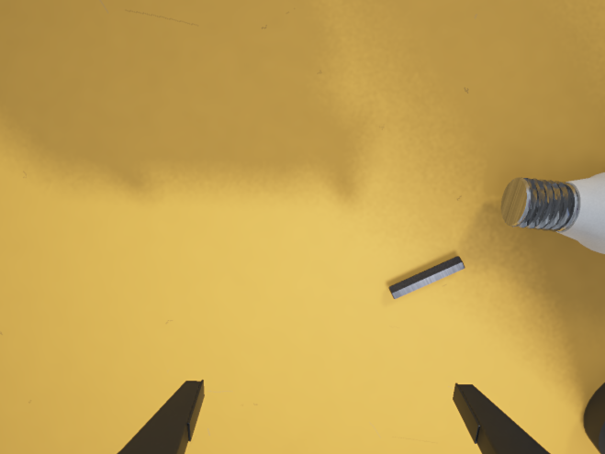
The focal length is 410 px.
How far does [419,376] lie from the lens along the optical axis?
27.9 centimetres

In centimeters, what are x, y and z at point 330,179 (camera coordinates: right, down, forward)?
(1.6, -2.6, 22.7)

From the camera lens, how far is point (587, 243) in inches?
8.26

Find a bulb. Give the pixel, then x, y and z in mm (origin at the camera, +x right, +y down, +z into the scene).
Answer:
[578,209], at (133, -8, 198)

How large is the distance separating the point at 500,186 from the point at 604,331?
0.13 meters

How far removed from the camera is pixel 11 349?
0.27 metres

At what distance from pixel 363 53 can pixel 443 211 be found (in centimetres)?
9.7

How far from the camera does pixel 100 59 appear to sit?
204mm

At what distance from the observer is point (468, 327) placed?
26.4 centimetres

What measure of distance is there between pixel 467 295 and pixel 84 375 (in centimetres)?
25.6

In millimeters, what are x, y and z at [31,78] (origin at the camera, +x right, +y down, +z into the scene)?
(-135, -74, 208)

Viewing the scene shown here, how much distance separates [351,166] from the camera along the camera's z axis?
8.82 inches

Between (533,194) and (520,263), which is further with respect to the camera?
(520,263)

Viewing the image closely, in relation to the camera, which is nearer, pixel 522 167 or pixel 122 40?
pixel 122 40

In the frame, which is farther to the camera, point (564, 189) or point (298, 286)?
point (298, 286)

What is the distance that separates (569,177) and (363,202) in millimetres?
114

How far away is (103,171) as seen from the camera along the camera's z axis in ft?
0.74

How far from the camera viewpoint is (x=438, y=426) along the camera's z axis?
0.974ft
